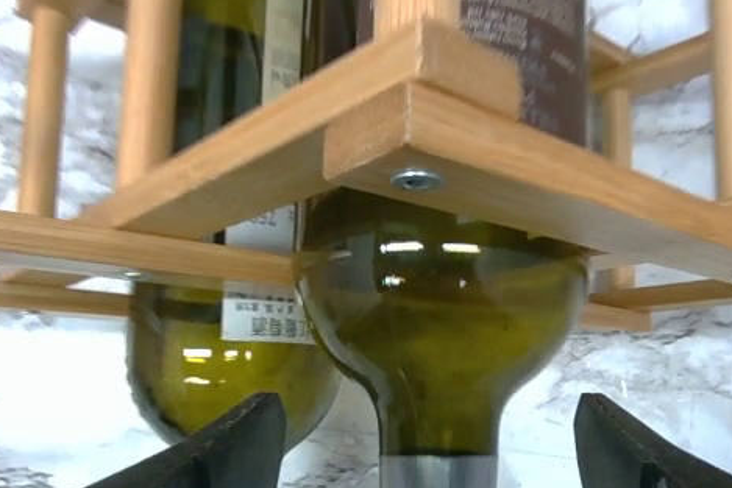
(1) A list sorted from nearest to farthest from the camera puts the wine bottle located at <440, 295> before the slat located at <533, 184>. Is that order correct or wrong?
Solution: Wrong.
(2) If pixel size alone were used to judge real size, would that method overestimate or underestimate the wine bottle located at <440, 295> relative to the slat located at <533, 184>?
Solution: Underestimate.
